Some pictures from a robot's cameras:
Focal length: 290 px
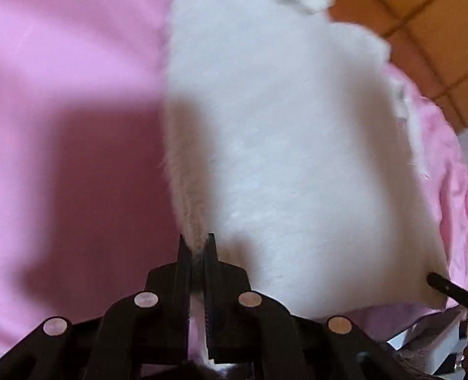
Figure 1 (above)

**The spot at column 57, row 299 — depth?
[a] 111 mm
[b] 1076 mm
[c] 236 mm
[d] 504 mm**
[a] 111 mm

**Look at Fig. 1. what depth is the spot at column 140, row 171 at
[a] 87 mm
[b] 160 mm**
[b] 160 mm

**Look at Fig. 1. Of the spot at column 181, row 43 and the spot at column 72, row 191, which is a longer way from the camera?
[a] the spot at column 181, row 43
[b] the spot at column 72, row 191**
[a] the spot at column 181, row 43

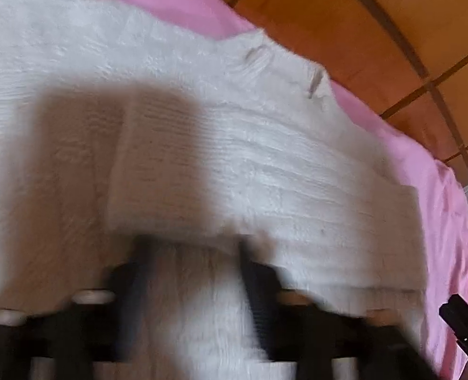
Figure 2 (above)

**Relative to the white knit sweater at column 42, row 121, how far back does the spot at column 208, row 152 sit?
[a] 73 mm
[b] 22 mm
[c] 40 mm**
[c] 40 mm

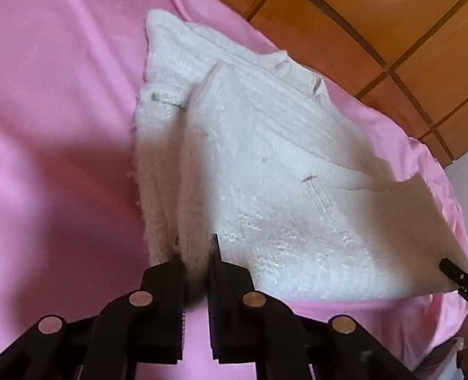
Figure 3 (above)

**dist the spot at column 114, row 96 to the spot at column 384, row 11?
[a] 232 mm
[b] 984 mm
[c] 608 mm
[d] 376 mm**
[c] 608 mm

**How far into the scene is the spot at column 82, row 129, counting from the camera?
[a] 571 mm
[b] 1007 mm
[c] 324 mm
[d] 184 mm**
[d] 184 mm

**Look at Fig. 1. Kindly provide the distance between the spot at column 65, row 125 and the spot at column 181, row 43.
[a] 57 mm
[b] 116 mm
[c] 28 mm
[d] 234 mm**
[b] 116 mm

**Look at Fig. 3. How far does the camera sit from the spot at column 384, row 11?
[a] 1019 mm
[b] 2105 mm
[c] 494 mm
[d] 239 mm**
[c] 494 mm

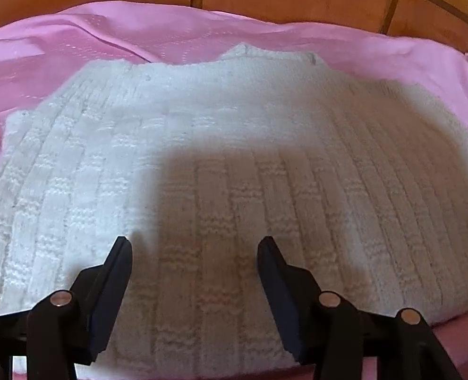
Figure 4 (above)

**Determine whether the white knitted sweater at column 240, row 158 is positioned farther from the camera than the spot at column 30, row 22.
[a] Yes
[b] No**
[b] No

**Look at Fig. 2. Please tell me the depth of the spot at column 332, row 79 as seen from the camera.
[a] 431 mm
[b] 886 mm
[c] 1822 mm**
[a] 431 mm

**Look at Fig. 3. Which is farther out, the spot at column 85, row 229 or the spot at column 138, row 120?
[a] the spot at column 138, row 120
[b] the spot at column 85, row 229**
[a] the spot at column 138, row 120

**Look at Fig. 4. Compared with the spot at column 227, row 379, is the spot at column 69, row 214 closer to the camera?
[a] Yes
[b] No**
[b] No

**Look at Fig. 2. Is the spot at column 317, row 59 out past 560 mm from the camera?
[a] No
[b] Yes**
[a] No

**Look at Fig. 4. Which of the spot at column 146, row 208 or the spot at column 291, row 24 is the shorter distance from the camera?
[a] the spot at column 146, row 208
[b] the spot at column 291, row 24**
[a] the spot at column 146, row 208

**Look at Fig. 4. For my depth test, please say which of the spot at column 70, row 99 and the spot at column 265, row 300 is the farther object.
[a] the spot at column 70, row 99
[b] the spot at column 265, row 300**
[a] the spot at column 70, row 99

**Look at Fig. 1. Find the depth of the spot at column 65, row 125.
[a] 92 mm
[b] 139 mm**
[b] 139 mm

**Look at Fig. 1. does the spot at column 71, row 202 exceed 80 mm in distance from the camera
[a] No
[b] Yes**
[b] Yes

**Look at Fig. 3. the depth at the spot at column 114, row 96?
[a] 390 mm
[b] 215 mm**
[b] 215 mm

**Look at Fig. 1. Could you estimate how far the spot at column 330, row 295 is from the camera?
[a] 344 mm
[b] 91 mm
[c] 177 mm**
[c] 177 mm

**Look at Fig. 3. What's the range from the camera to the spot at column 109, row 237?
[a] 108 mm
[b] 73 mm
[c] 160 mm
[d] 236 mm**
[c] 160 mm

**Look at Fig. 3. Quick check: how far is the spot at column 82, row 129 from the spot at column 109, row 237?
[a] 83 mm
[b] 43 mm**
[a] 83 mm

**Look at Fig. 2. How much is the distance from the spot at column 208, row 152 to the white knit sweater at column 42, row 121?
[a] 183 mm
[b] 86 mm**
[b] 86 mm

